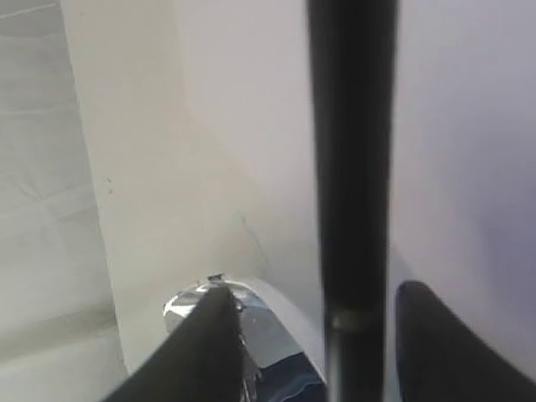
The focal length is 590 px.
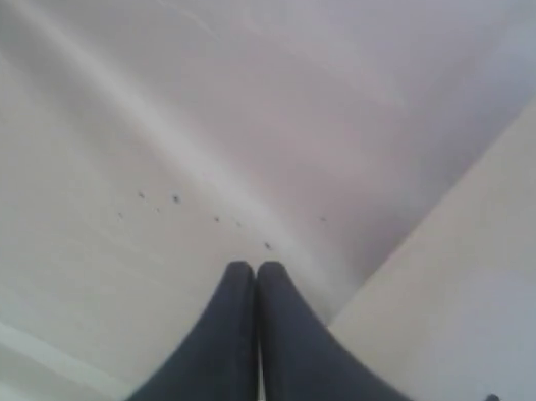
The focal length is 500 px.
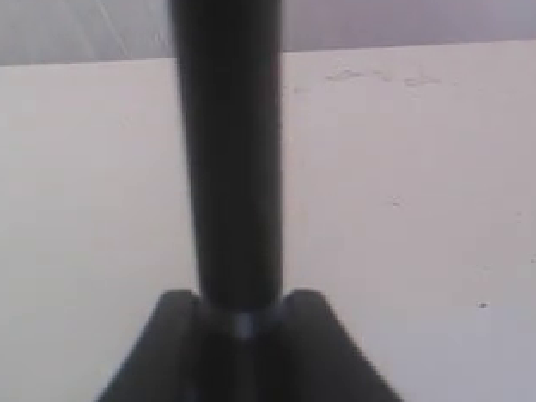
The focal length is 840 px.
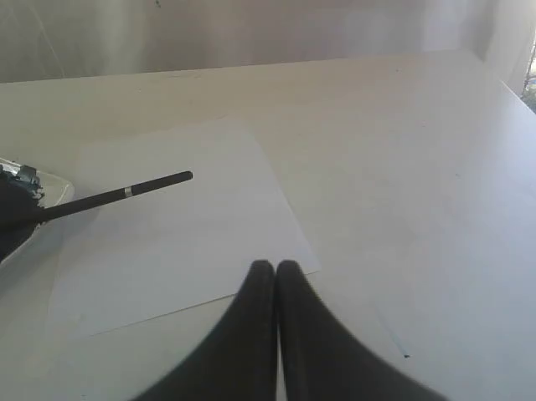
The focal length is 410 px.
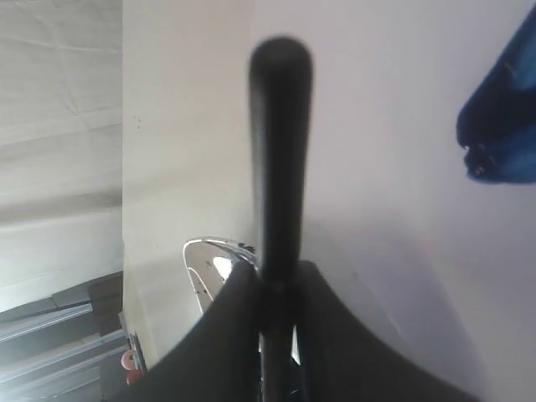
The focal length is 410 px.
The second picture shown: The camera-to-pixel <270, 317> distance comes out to 9.3cm.
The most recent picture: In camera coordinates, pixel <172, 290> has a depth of 56.9cm.
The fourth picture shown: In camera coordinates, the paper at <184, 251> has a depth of 35.9cm.
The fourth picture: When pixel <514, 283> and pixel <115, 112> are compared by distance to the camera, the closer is pixel <514, 283>.
